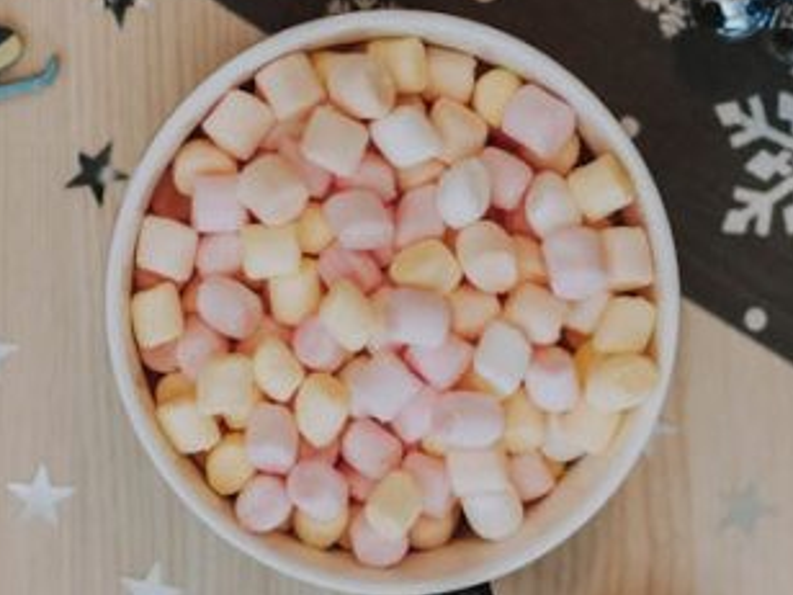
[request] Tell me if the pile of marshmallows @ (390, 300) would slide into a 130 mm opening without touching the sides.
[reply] Yes
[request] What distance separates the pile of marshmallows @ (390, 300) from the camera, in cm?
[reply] 57.1 cm
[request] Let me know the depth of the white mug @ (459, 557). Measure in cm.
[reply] 57.7 cm
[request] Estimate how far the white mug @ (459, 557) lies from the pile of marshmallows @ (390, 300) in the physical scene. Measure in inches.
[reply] 2.0 in
